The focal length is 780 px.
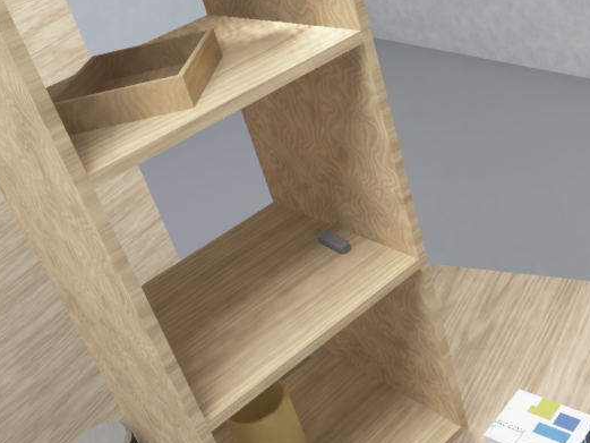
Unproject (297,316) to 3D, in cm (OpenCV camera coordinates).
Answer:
(0.3, 8.5, 69.9)

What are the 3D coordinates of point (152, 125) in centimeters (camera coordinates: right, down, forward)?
(-9.9, -6.8, 55.6)

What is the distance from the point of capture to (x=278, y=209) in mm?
883

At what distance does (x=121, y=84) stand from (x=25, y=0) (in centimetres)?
62.2

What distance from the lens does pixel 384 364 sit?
894 millimetres

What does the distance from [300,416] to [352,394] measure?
0.066 metres

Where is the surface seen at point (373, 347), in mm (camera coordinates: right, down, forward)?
(91, 145, 894)

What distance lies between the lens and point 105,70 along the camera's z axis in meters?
0.667

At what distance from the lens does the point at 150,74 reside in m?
0.654

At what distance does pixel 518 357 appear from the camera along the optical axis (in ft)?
2.963

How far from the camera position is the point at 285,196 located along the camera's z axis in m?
0.868

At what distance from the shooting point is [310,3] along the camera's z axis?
0.645 m

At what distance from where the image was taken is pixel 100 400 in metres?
1.347

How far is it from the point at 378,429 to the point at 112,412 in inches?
25.87

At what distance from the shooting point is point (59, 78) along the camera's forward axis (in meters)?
1.235
